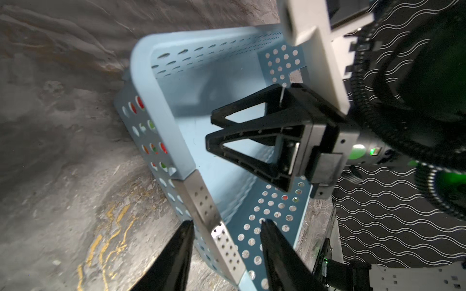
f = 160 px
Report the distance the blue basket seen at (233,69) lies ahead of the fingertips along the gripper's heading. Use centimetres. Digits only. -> 21.1
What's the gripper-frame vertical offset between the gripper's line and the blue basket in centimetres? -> up 6.4
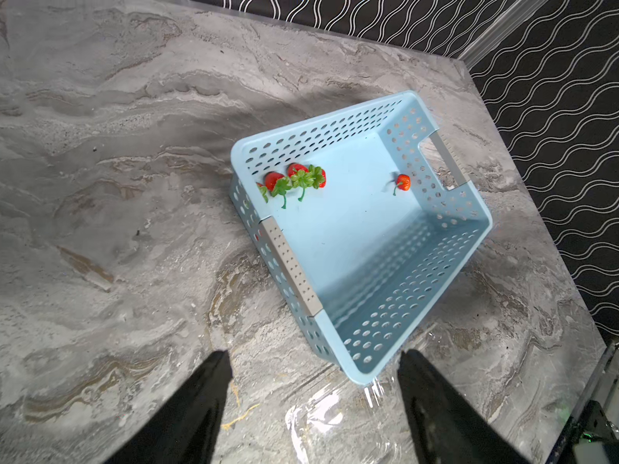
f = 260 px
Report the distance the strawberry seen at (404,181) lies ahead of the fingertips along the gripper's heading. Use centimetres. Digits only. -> 32.4
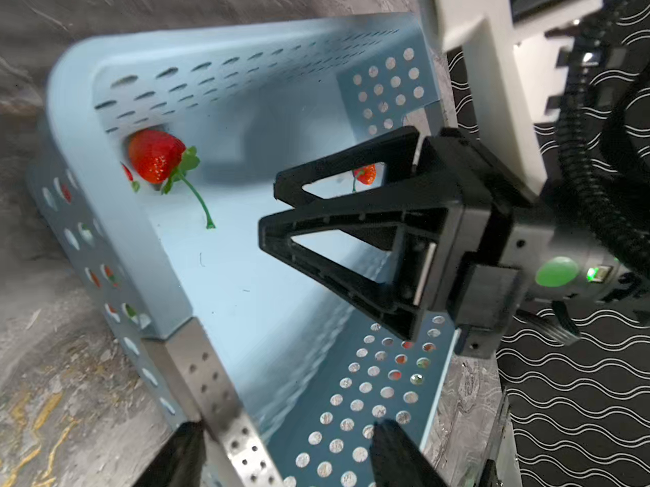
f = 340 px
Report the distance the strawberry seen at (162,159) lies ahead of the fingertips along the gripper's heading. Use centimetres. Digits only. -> 10.4
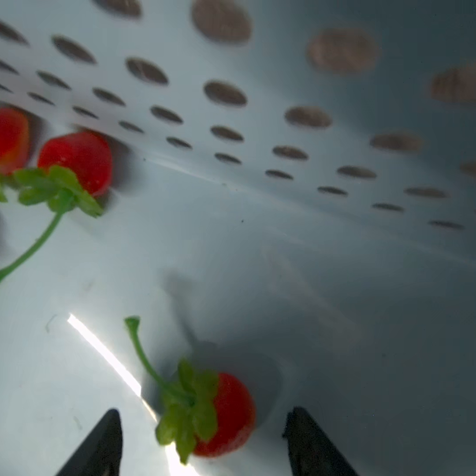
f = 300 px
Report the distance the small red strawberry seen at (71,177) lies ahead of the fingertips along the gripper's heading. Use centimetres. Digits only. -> 2.7
